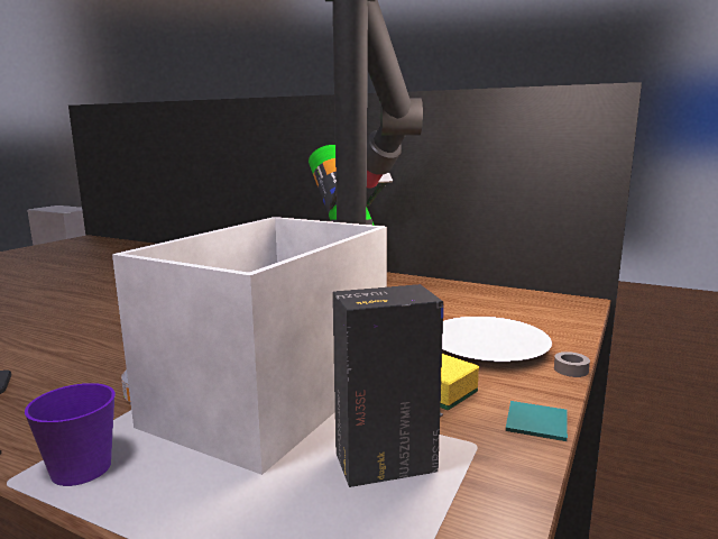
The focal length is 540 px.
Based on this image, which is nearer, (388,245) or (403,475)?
(403,475)

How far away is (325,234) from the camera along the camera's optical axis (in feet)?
2.701

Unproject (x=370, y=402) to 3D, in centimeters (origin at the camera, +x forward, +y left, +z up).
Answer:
(54.1, -1.2, -13.2)

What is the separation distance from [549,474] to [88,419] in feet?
1.574

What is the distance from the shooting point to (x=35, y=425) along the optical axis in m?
0.537

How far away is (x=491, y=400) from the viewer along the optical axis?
737 millimetres

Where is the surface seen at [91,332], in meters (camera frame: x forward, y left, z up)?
(0.993, 0.488, -0.116)

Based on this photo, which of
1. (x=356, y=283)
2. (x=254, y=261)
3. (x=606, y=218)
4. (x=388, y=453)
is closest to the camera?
(x=388, y=453)

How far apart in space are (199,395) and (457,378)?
1.068 feet

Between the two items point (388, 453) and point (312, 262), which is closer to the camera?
point (388, 453)

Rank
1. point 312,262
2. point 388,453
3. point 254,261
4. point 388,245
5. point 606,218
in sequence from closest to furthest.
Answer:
point 388,453 < point 312,262 < point 254,261 < point 606,218 < point 388,245

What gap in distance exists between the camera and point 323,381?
0.673 meters

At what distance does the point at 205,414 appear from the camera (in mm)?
603

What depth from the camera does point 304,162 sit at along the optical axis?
1.438 metres

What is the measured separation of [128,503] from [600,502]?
1.803 m

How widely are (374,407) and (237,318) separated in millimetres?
163

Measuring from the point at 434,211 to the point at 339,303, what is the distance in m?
0.804

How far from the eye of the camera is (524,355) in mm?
855

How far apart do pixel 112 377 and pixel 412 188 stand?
0.790 m

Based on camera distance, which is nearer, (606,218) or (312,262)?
(312,262)

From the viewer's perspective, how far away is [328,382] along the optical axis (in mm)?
683

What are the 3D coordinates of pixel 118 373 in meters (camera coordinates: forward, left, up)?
(0.827, 0.365, -0.158)

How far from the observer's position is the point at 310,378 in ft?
2.113
